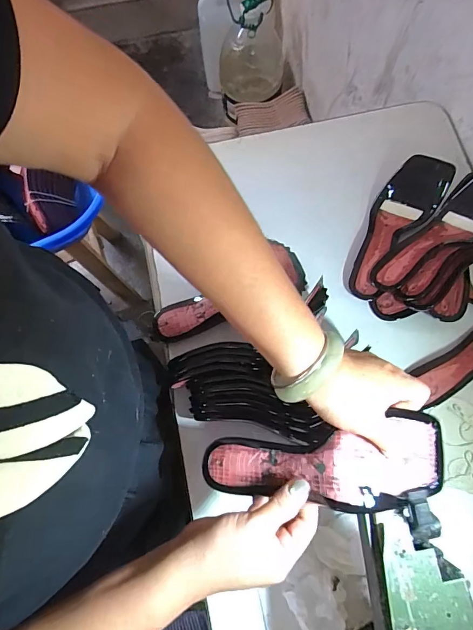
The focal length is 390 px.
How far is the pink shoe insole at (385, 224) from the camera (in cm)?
56.6
